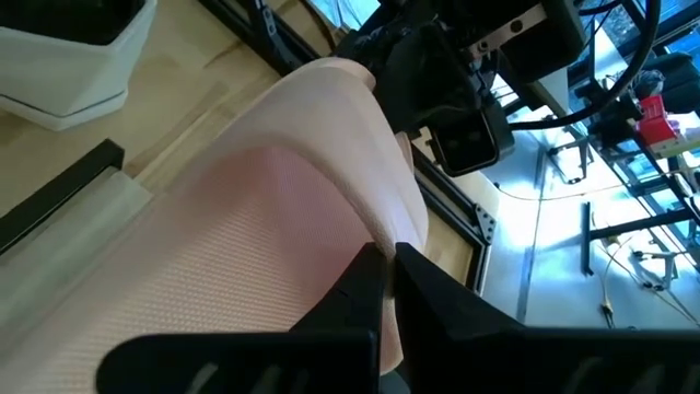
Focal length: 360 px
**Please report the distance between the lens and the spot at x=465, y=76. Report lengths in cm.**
That's 21.1 cm.

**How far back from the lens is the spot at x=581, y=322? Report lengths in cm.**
I'd estimate 253.6 cm.

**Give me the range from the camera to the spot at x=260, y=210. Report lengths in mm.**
I'd estimate 135 mm.

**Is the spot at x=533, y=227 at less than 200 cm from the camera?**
No.

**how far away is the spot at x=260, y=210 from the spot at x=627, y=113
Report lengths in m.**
I'd say 2.514 m.

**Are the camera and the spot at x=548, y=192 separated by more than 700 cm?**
No.

